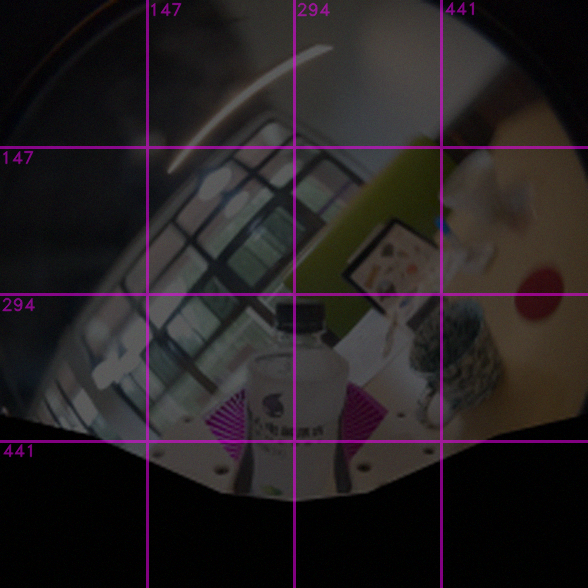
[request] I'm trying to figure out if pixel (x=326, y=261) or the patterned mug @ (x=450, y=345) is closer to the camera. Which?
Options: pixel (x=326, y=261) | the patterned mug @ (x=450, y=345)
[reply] the patterned mug @ (x=450, y=345)
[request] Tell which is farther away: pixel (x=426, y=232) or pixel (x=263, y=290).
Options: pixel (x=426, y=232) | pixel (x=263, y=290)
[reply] pixel (x=263, y=290)
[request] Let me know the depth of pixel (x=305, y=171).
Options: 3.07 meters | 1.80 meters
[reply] 3.07 meters
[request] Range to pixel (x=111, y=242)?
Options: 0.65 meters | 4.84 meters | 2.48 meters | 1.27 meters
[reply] 2.48 meters
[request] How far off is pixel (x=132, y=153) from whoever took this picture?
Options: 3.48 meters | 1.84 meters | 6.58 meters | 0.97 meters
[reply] 1.84 meters
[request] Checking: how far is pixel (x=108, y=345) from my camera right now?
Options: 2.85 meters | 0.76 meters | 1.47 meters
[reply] 2.85 meters
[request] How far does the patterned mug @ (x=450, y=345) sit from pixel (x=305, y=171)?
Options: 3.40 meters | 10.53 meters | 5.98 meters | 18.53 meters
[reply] 3.40 meters
